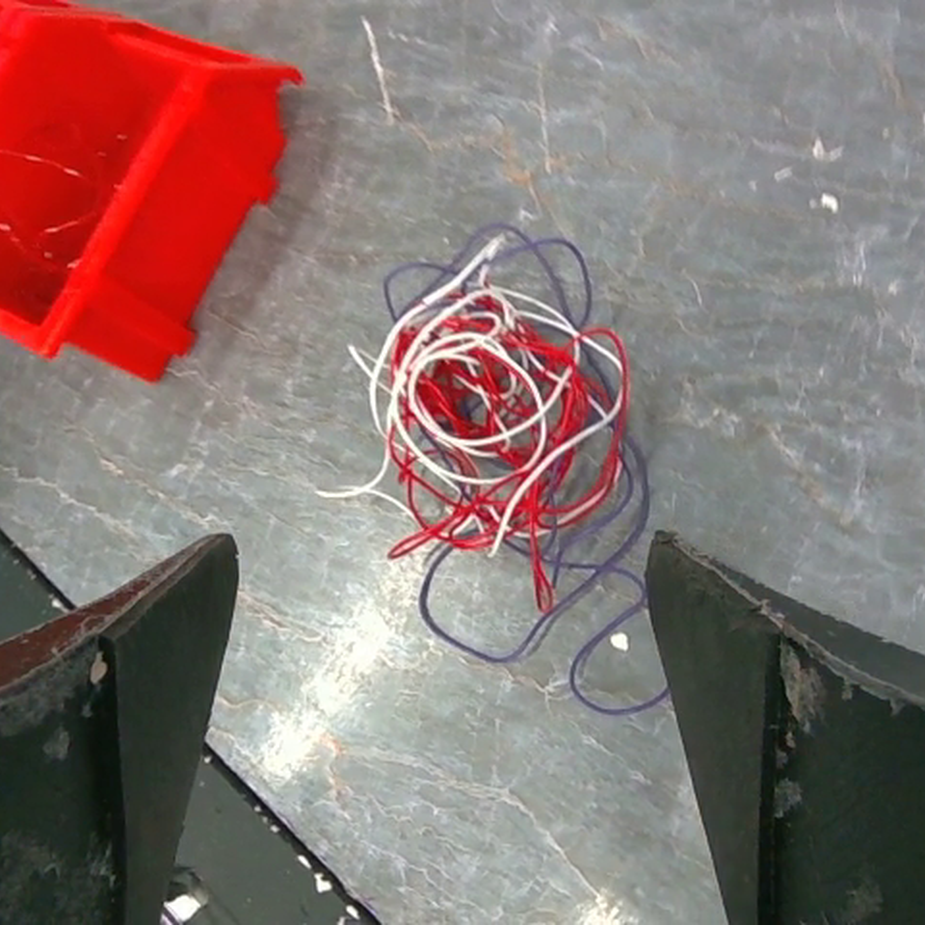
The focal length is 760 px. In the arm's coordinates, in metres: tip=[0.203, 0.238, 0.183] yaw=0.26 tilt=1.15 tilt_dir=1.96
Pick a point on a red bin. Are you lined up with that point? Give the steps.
Red bin: pixel (52, 164)
Where the gripper would land if lowered vertically: (555, 606)
Offset right in the picture ≈ -0.243 m
Offset up in the picture ≈ 0.228 m
Picture right, in the arm's axes = (cos(yaw), sin(yaw)) = (cos(0.26), sin(0.26)) = (0.966, 0.257)
Picture up, in the arm's axes = (-sin(yaw), cos(yaw)) = (-0.257, 0.966)
Move = offset right * picture right + offset up * picture up = -0.243 * (0.966, 0.257) + 0.228 * (-0.257, 0.966) = (-0.293, 0.158) m
New position = tip + move = (0.203, 0.238) + (-0.293, 0.158) = (-0.090, 0.396) m
Length of the move = sqrt((-0.293)^2 + 0.158^2) = 0.333 m
Lined up (within 0.02 m)? 0.333 >= 0.02, so no
